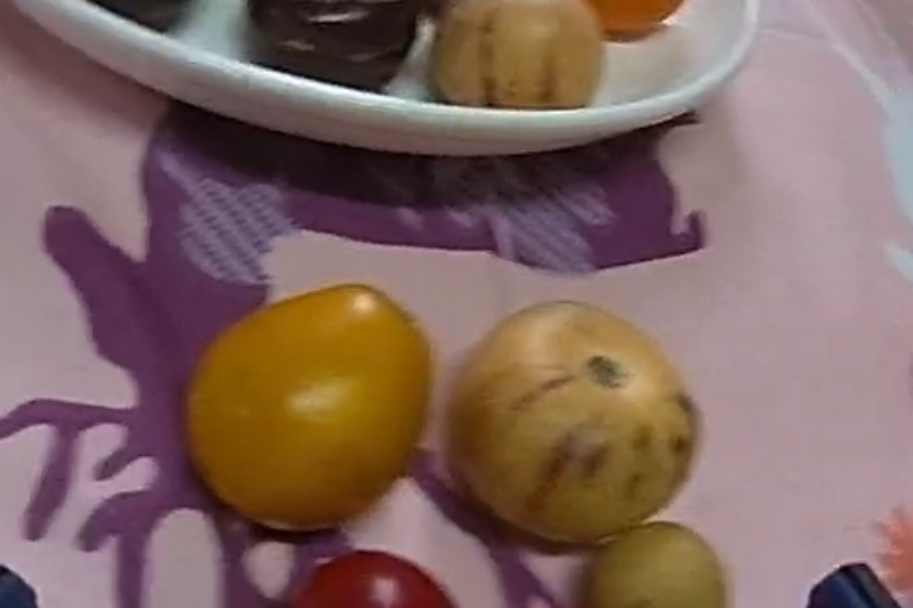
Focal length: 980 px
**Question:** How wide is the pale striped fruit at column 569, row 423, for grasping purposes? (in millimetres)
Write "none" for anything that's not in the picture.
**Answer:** 44

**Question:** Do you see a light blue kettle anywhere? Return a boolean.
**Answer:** false

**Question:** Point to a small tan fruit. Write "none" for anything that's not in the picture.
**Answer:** column 660, row 600

